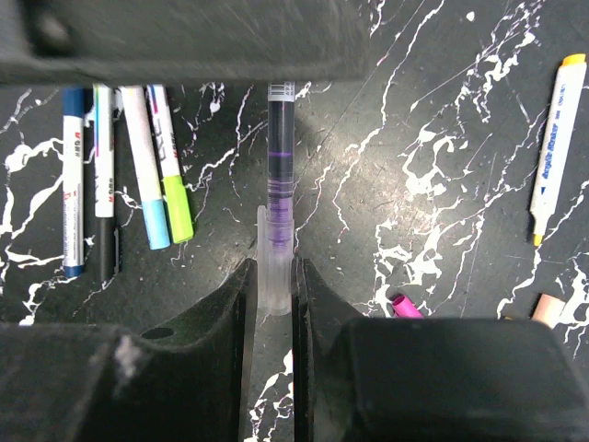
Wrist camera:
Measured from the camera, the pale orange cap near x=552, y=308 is 0.225 metres away.
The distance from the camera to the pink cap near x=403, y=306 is 0.224 metres.
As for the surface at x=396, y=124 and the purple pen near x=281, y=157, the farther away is the surface at x=396, y=124.
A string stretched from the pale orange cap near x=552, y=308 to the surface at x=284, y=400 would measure 0.182 metres.
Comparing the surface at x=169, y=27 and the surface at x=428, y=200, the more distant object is the surface at x=428, y=200.
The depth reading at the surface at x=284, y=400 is 0.243 metres.
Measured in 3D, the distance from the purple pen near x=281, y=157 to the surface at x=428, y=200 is 0.130 metres.
